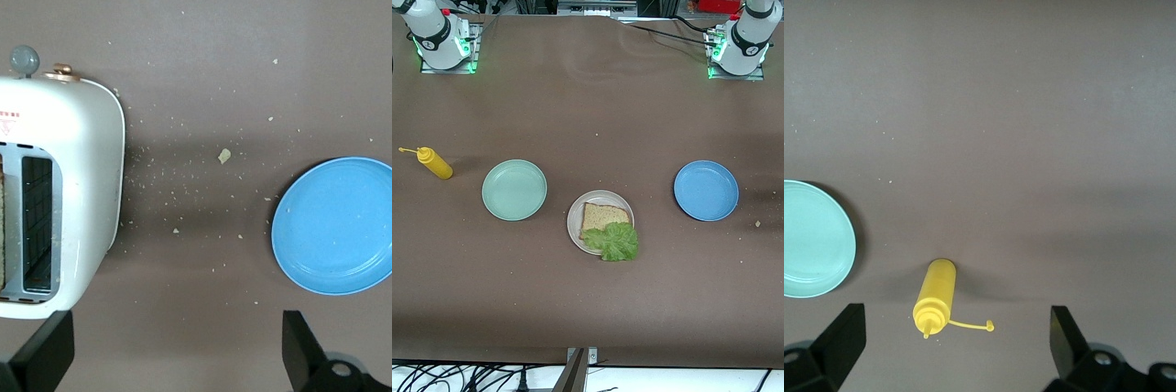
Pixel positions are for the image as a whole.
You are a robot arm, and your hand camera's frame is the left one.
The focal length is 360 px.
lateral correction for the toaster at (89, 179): left
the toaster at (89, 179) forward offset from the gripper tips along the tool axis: 14.9 centimeters
